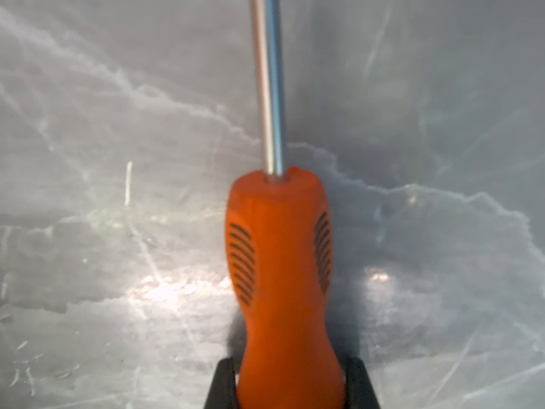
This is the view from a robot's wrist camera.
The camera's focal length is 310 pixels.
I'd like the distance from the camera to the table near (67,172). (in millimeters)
The camera depth at the table near (67,172) is 84 mm.

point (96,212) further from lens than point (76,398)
no

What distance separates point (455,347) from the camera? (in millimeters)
Point (455,347) sits 87 mm from the camera.

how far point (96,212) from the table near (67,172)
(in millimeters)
The straight-line distance between point (96,212) and the table near (67,172) is 11 mm.

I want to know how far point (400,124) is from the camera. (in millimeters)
From the look of it, point (400,124) is 67 mm from the camera.

